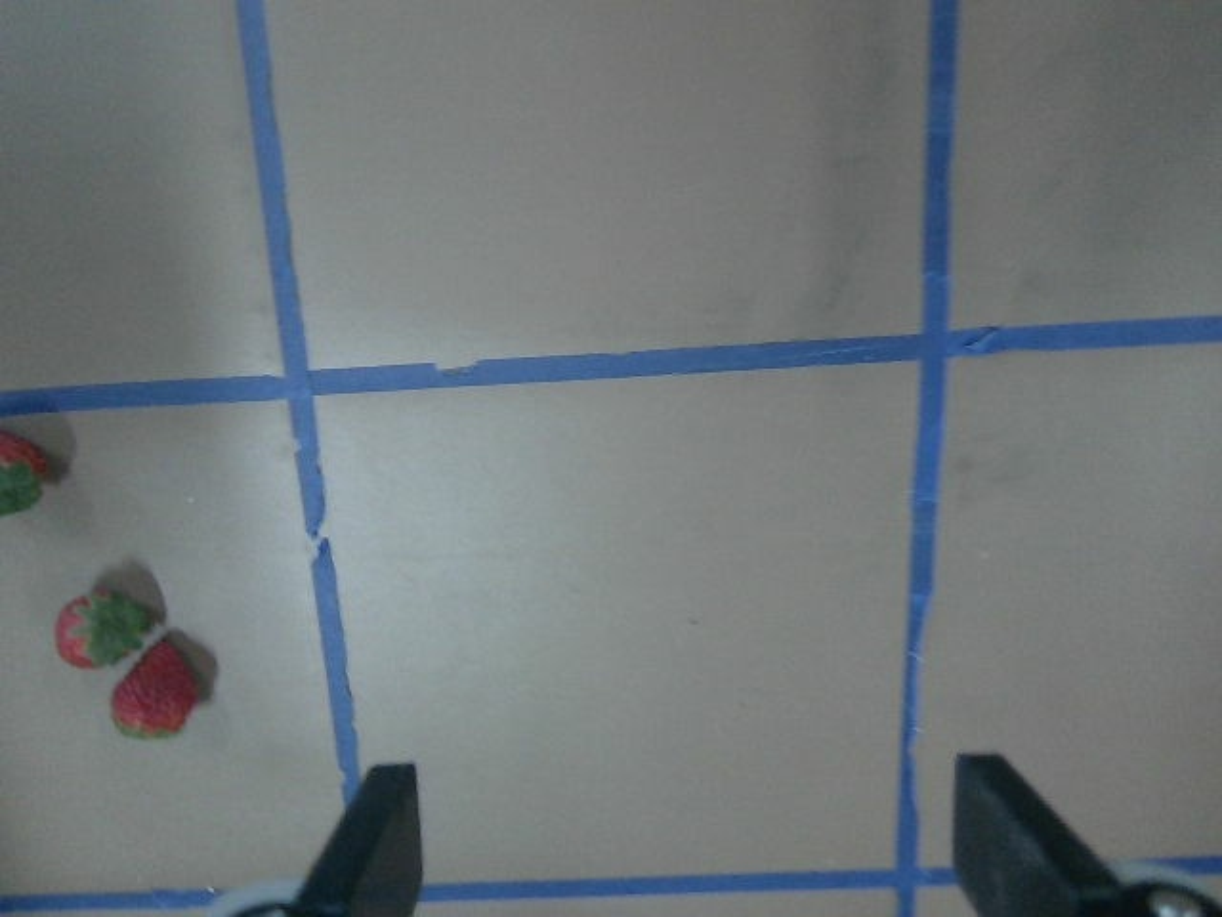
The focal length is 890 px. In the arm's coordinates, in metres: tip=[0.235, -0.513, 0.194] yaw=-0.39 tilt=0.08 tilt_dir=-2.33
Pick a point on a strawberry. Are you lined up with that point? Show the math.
Strawberry: at (155, 698)
Where the gripper would land: (662, 515)
Gap right in the picture ≈ -0.206 m
Gap up in the picture ≈ -0.066 m
Picture right, in the arm's axes = (cos(yaw), sin(yaw)) = (cos(-0.39), sin(-0.39)) = (0.925, -0.380)
Picture up, in the arm's axes = (-sin(yaw), cos(yaw)) = (0.380, 0.925)
Move = gap right · picture right + gap up · picture up = -0.206 · (0.925, -0.380) + (-0.066) · (0.380, 0.925) = (-0.216, 0.017) m
Target = tip + move = (0.235, -0.513) + (-0.216, 0.017) = (0.019, -0.496) m
Length of the move = √((-0.216)² + 0.017²) = 0.217 m
Lined up (within 0.02 m)? 0.217 ≥ 0.02, so no
